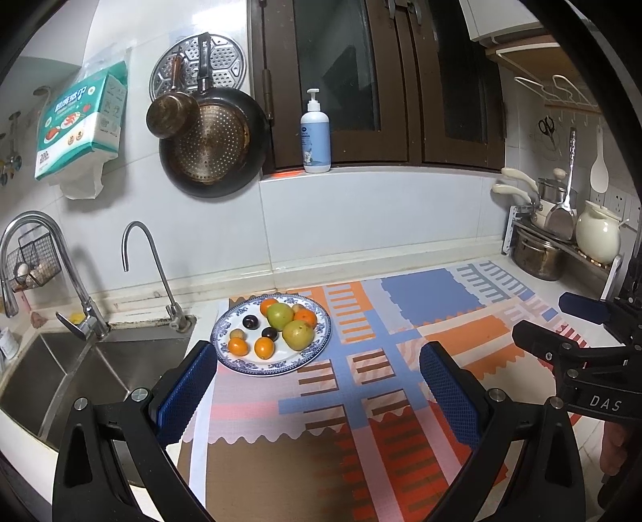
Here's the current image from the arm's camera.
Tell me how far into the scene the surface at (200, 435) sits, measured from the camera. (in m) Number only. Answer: 0.249
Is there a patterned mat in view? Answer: Yes.
